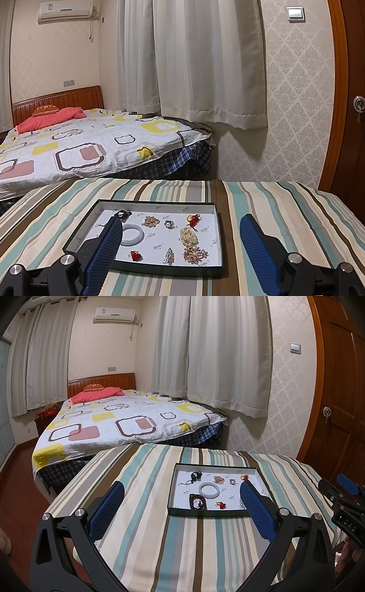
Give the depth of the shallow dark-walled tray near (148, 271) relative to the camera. about 0.31 meters
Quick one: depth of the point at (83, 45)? about 2.42 meters
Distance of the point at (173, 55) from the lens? about 1.22 meters
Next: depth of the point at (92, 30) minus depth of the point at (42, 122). about 0.56 meters
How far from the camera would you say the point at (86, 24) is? about 2.33 meters
